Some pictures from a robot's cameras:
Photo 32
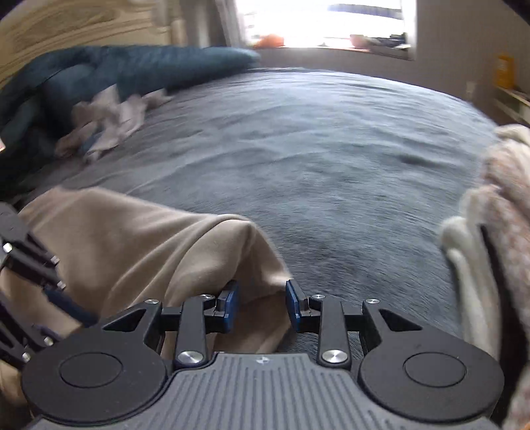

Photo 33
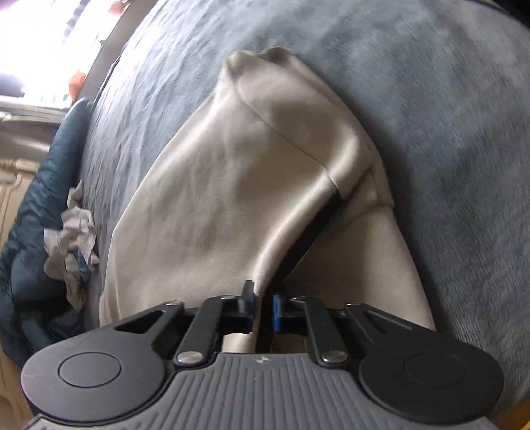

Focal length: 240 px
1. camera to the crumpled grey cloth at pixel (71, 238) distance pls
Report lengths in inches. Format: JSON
{"estimate_in": 25.1}
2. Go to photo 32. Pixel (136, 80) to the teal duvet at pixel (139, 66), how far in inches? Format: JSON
{"estimate_in": 3.1}
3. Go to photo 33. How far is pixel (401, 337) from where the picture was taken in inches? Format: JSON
{"estimate_in": 2.4}
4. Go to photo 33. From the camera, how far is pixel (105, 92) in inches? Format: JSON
{"estimate_in": 34.6}
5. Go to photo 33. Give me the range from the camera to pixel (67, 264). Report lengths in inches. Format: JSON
{"estimate_in": 23.9}
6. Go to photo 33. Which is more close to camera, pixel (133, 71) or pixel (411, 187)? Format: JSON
{"estimate": "pixel (411, 187)"}
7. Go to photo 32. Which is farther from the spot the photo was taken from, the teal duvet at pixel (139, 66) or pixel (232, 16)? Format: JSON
{"estimate": "pixel (232, 16)"}
